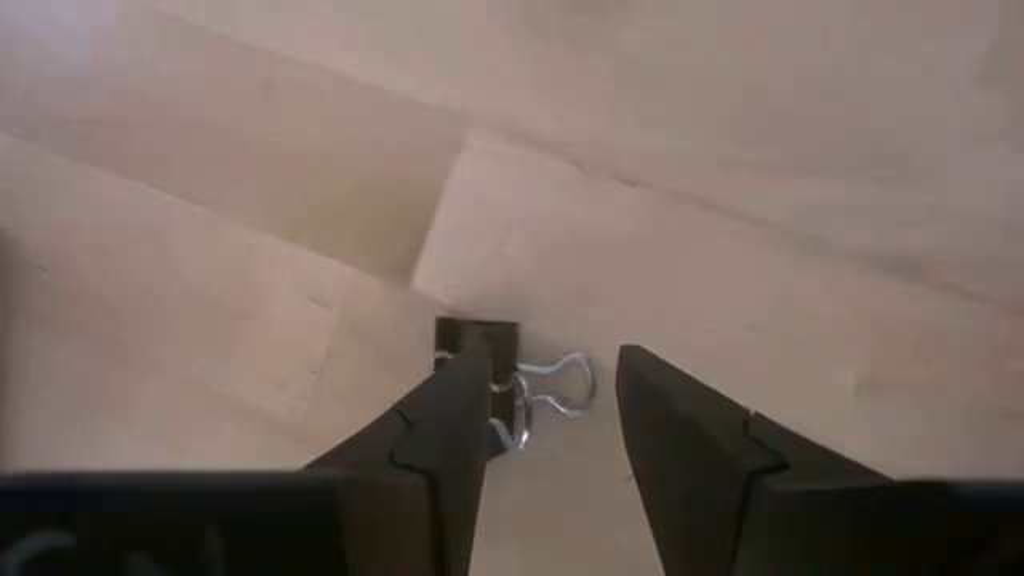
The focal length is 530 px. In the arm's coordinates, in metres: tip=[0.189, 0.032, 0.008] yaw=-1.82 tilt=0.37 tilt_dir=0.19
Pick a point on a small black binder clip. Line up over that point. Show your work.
Small black binder clip: at (511, 372)
Spot straight below the gripper: (568, 358)
Gap right in the picture: about -0.015 m
Gap up in the picture: about -0.004 m
Picture right, in the arm's axes = (cos(yaw), sin(yaw)) = (cos(-1.82), sin(-1.82)) = (-0.247, -0.969)
Picture up, in the arm's axes = (-sin(yaw), cos(yaw)) = (0.969, -0.247)
Move = gap right * picture right + gap up * picture up = -0.015 * (-0.247, -0.969) + (-0.004) * (0.969, -0.247) = (0.000, 0.016) m
New position = tip + move = (0.189, 0.032) + (0.000, 0.016) = (0.189, 0.048) m
Distance to move = sqrt(0.000^2 + 0.016^2) = 0.016 m
Lined up to begin with (within 0.02 m)? 0.016 < 0.02, so yes
